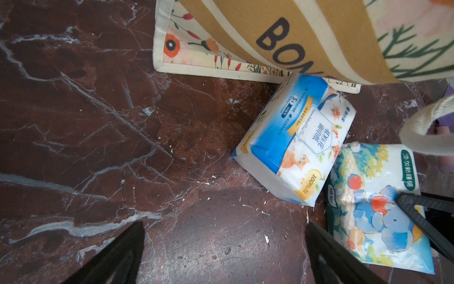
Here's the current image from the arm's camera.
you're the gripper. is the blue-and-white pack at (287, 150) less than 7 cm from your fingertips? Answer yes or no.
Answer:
no
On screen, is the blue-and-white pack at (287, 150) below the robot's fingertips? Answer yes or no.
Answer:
no
